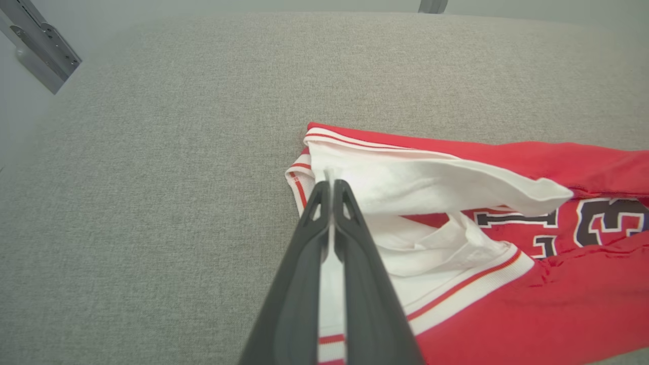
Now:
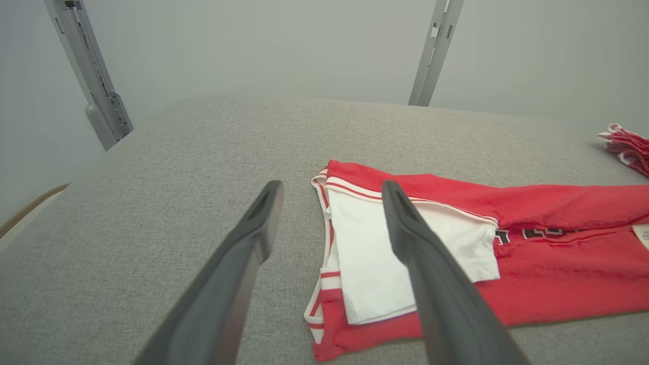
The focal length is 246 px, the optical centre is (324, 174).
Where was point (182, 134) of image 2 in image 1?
[108, 100]
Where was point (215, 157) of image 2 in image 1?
[152, 139]
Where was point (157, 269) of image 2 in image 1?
[93, 329]
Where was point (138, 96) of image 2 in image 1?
[76, 25]
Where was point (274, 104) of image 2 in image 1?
[233, 32]
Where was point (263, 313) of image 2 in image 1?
out of view
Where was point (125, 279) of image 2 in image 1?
[60, 344]
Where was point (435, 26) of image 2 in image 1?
out of view
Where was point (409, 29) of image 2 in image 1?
out of view
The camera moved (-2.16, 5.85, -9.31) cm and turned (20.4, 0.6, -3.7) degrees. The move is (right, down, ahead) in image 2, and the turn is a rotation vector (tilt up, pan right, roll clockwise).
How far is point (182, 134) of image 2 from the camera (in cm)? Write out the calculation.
Same point in image 1: (108, 100)
Lens distortion: too large to triangulate
Depth ≈ 35.6 cm
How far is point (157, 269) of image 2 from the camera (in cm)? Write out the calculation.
Same point in image 1: (93, 329)
Lens distortion: too large to triangulate
Depth ≈ 19.8 cm
